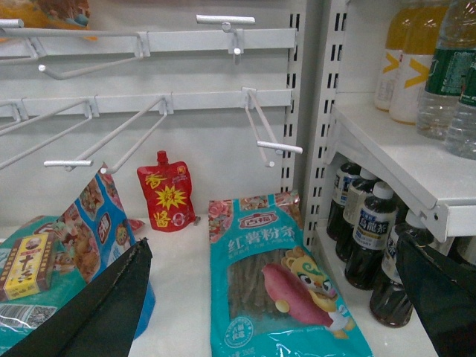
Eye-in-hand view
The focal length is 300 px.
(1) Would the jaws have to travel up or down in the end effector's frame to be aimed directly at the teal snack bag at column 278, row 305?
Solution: down
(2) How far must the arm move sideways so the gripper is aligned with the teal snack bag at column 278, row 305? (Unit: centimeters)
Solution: right 4 centimeters
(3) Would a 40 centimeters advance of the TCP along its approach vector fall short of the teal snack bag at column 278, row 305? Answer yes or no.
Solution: no
